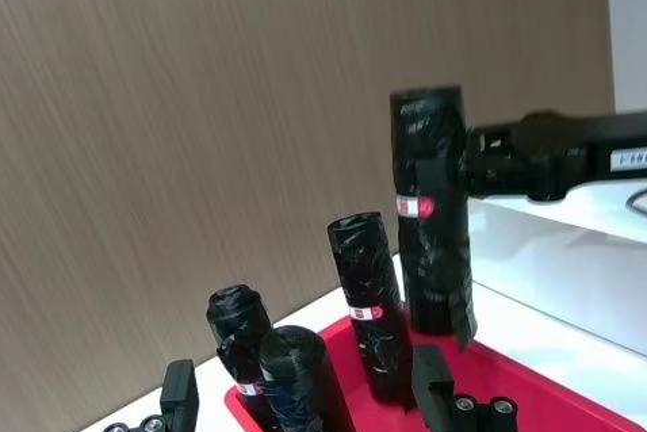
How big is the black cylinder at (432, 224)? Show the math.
True size: about 14.6 cm
Edge pixels: (426, 89), (438, 334)
Size in pixels = sqrt((438 - 426)^2 + (334 - 89)^2) = 245 px
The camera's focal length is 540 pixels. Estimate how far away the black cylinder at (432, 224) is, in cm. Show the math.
Depth = focal length * true size / size in pixels = 540 * 14.6 / 245 = 32.2 cm
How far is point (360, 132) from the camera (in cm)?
64.4
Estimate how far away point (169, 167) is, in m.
0.55
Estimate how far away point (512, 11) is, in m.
0.72
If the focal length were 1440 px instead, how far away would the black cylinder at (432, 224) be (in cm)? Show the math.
Depth = focal length * true size / size in pixels = 1440 * 14.6 / 245 = 85.8 cm
